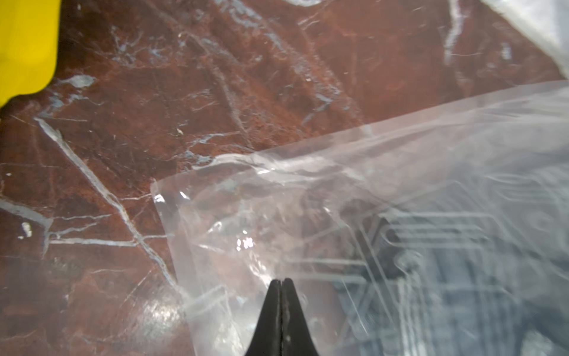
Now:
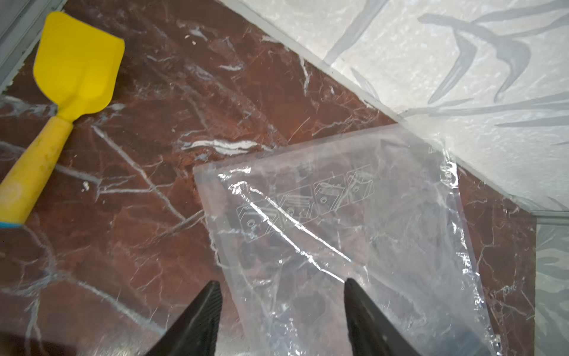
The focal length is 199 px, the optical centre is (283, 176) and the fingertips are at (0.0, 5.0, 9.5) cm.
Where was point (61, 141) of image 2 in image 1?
out of view
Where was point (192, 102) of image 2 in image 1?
[218, 75]
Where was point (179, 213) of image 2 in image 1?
[182, 289]
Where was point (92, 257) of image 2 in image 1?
[36, 351]
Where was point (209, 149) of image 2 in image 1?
[243, 171]
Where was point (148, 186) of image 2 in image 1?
[130, 236]
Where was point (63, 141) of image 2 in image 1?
out of view
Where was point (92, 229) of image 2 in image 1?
[37, 306]
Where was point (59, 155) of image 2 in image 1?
out of view
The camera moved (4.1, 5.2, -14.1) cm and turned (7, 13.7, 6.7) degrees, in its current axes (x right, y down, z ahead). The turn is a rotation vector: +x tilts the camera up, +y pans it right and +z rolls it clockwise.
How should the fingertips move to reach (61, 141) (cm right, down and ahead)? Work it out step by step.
Match in image 1: out of view, so can't triangulate
Estimated depth ≈ 20.3 cm
Right of the camera ≈ -22.7 cm
Down from the camera ≈ -3.3 cm
From the fingertips = (right, down, depth) − fingertips = (-22.7, -3.3, 20.3) − (0.0, 5.0, 9.5) = (-22.7, -8.3, 10.8) cm
Between the fingers? no
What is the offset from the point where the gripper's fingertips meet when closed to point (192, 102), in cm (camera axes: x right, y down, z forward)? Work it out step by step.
Match in image 1: (218, 75)
Lens distortion: small
Corrected for the turn = (218, 75) rotated by (-7, -13.7, -6.7) degrees = (154, 105)
Shift in x = 154 − 192 = -38 px
Pixels from centre = 154 − 283 = -129 px
Depth = (focal length × move right − pixels from centre × move ahead) / shift = (199 × 4.1 − (-129) × (-14.1)) / (-38) = (815.9 − 1818.9) / (-38) = -1003 / (-38) = 26.4 cm
Right of the camera ≈ -12.1 cm
Down from the camera ≈ -9.1 cm
From the fingertips = (right, down, depth) − fingertips = (-12.1, -9.1, 26.4) − (0.0, 5.0, 9.5) = (-12.1, -14.1, 16.9) cm
Between the fingers? no
